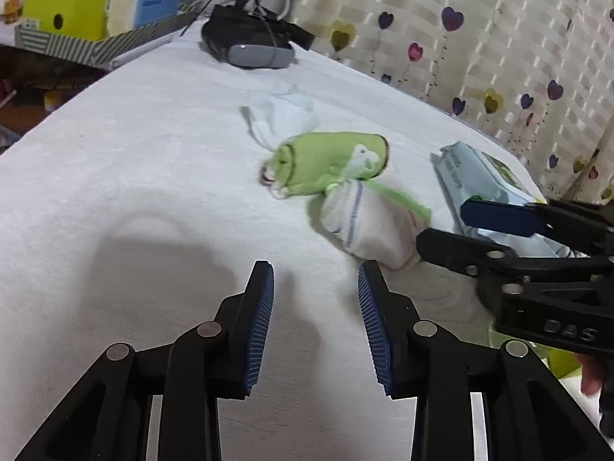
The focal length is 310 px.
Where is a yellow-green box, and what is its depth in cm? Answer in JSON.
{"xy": [74, 12], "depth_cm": 28.9}
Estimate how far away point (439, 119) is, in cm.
56.6
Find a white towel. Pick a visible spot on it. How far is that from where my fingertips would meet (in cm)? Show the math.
Where the fingertips would meet: pixel (313, 269), depth ~ 13.1 cm
White towel: pixel (374, 227), depth ~ 20.9 cm
Ahead = object depth - fingertip depth = 20.9 - 13.1 = 7.8 cm
Right of the fingertips ~ 4.2 cm
Down from the fingertips ~ -0.8 cm
Straight-line distance = sqrt(ahead**2 + right**2 + down**2) = sqrt(7.8**2 + 4.2**2 + (-0.8)**2) = 8.9 cm
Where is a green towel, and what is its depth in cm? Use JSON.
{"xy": [310, 163], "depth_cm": 22.7}
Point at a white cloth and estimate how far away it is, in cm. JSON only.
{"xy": [276, 118], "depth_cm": 28.3}
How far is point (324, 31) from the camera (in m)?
0.65
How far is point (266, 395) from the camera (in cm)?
13.5
